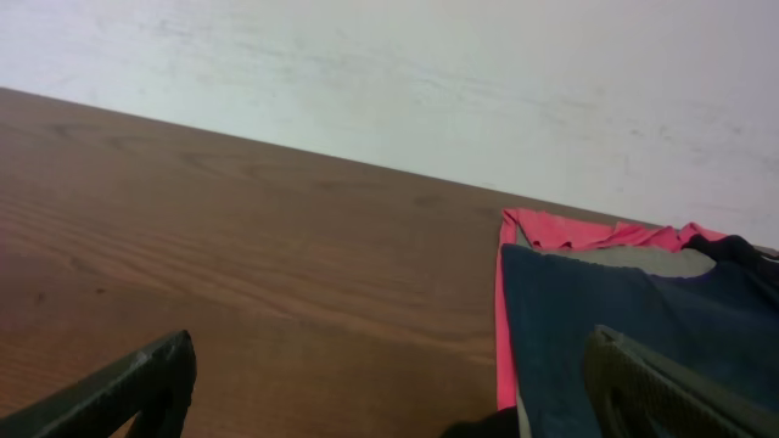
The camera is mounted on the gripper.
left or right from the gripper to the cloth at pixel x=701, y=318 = right
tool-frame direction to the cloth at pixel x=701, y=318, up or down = down
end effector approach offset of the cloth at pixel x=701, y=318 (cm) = 23
